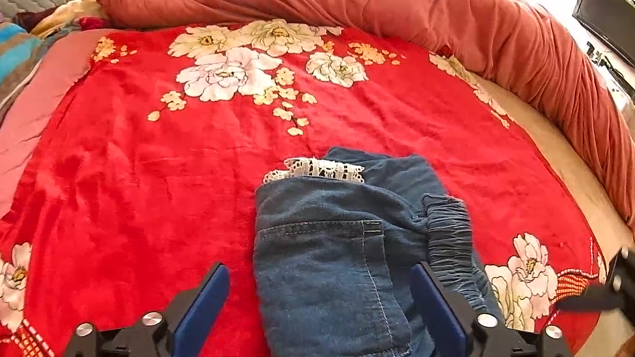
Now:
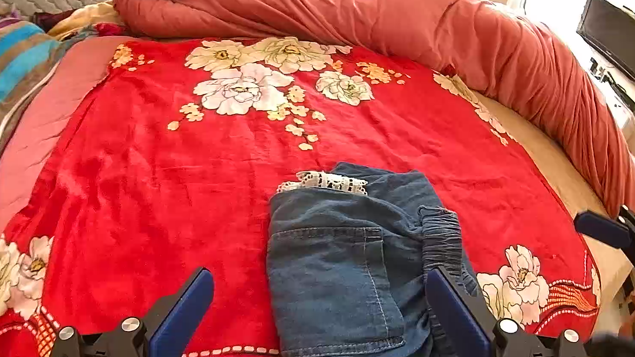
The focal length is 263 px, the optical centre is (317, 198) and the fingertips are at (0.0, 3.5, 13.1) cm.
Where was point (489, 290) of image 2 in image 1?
[498, 283]
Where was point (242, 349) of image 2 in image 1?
out of view
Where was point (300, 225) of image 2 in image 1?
[289, 220]
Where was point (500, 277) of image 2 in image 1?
[509, 269]
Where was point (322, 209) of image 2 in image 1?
[313, 201]
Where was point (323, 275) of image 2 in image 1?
[317, 277]
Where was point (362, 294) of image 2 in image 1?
[362, 298]
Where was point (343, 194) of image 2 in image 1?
[337, 183]
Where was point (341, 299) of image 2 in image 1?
[338, 305]
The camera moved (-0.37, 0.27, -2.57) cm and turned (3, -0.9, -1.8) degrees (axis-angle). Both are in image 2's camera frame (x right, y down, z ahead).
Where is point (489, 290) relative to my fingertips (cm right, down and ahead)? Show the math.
Same point in image 1: (498, 283)
Lens distortion: too large to triangulate
Estimated depth ≈ 21.7 cm
Right of the camera ≈ 17.7 cm
Down from the camera ≈ 9.4 cm
From the fingertips = (right, down, depth) − fingertips = (17.7, 9.4, 21.7) − (0.0, 3.5, 13.1) = (17.7, 5.9, 8.6) cm
Would the fingertips close on that exact spot? no
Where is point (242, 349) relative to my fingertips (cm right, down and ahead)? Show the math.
Same point in image 1: out of view, so can't triangulate
Estimated depth ≈ 16.0 cm
Right of the camera ≈ -5.4 cm
Down from the camera ≈ 10.8 cm
From the fingertips = (right, down, depth) − fingertips = (-5.4, 10.8, 16.0) − (0.0, 3.5, 13.1) = (-5.4, 7.3, 2.9) cm
Would the fingertips close on that exact spot? no
